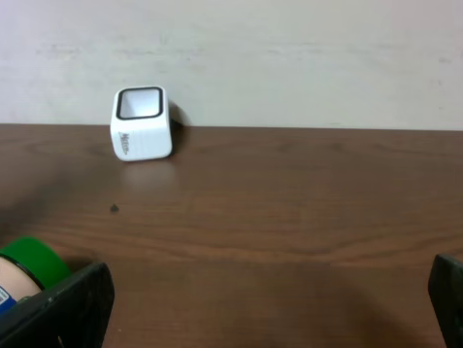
Were the two exactly the same model, which would appear bigger in this gripper's view, the white barcode scanner or the green cap @ x=36, y=259?
the green cap

First claim: the white barcode scanner is not nearer the camera than the green cap @ x=36, y=259. Second claim: the green cap @ x=36, y=259 is not nearer the camera than the white barcode scanner. Which is accurate, the second claim or the first claim?
the first claim

After spinning the image a full circle, would the green cap @ x=36, y=259 lie left or right of centre?
left

To tap the white barcode scanner on the edge nearest to the gripper, which edge should the gripper aim for, left or right as seen by the camera?
right

Is the gripper's right side, from the camera's view, the side facing the white barcode scanner?
no

